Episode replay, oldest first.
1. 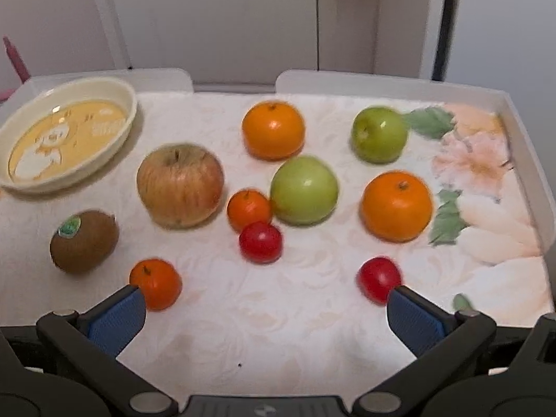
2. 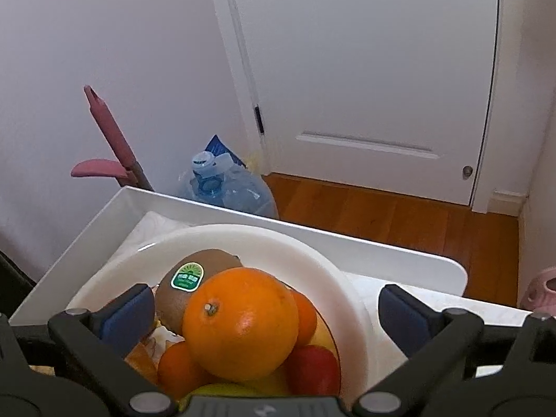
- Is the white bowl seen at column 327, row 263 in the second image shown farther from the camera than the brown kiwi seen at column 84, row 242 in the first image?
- No.
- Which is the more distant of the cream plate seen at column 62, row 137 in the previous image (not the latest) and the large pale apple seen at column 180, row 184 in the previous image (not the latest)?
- The cream plate.
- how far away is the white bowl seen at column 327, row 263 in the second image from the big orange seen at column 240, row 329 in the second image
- Around 81 mm.
